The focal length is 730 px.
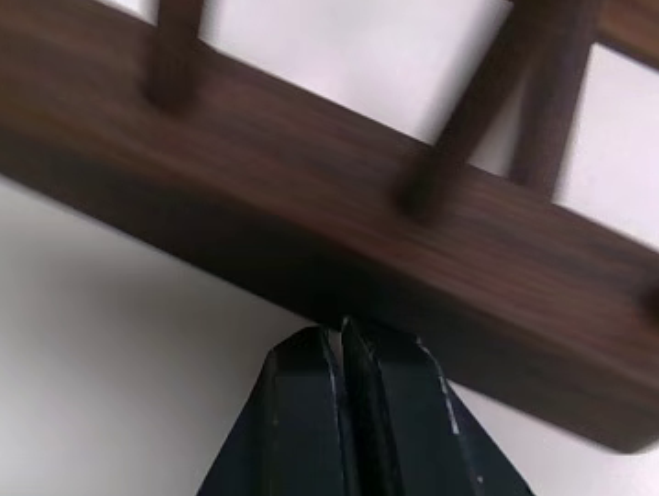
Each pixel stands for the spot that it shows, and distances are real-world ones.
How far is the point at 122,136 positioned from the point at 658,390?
0.250 ft

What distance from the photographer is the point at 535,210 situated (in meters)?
0.098

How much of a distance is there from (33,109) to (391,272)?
0.052 m

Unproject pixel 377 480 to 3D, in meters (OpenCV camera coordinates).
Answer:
(0.004, 0.021, 0.066)

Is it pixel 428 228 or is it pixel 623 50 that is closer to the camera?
pixel 428 228

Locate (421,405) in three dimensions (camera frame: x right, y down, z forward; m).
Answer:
(0.009, 0.015, 0.071)

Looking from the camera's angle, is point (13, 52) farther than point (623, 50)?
No

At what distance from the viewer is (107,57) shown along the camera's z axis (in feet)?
0.319

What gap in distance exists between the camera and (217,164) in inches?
3.62

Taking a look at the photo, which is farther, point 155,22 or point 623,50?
point 623,50

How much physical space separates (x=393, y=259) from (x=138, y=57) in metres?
0.044

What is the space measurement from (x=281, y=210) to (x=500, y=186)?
0.097ft

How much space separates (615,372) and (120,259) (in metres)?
0.068

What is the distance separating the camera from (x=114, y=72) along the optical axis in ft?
0.318

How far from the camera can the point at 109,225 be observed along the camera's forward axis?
0.105 m

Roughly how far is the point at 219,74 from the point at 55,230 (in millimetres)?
33

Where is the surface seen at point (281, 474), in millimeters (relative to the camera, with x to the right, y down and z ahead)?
(-4, 20, 63)

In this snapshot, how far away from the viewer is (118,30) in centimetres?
9.8

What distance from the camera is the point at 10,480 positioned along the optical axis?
3.43 inches

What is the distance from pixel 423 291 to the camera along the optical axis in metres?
0.090

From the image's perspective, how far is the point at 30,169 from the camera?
0.102m
